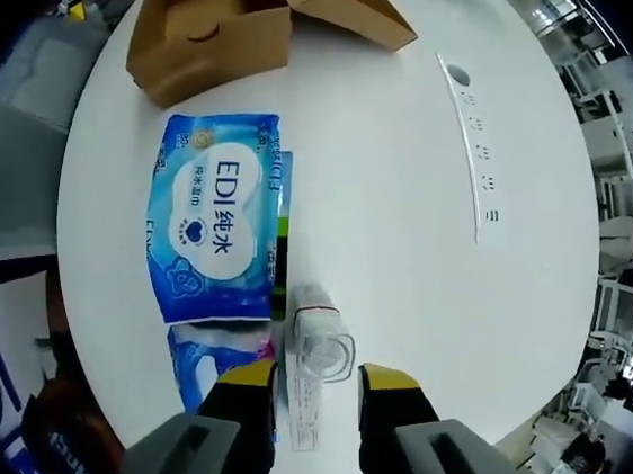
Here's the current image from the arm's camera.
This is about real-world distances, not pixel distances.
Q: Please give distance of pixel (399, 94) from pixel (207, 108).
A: 215 millimetres
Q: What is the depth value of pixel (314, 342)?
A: 98 millimetres
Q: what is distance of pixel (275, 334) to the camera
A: 209 millimetres
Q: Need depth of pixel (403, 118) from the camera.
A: 231 millimetres
